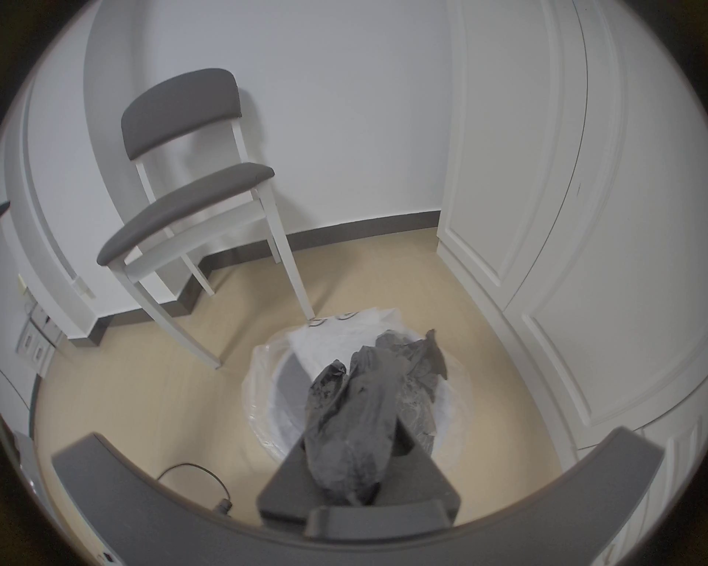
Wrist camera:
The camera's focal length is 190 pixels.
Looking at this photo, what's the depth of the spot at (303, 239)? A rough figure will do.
85 cm

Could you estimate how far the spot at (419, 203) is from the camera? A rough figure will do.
84 cm

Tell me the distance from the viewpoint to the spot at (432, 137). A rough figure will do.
63 cm

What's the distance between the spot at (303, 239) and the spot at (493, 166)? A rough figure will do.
76 cm

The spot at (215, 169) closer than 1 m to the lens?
Yes

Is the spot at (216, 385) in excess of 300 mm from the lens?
Yes

